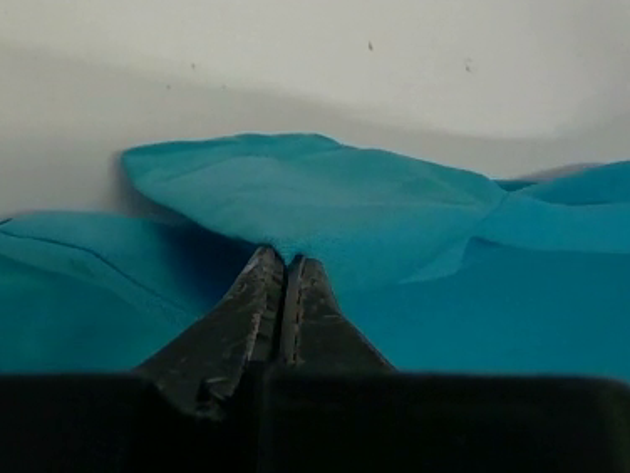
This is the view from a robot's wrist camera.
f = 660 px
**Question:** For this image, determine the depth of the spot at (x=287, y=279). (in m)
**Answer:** Close to 0.128 m.

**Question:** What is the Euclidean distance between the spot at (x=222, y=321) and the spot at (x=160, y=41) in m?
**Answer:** roughly 0.191 m

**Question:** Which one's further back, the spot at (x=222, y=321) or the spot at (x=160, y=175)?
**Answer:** the spot at (x=160, y=175)

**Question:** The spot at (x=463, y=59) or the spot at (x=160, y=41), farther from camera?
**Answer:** The spot at (x=463, y=59) is further.

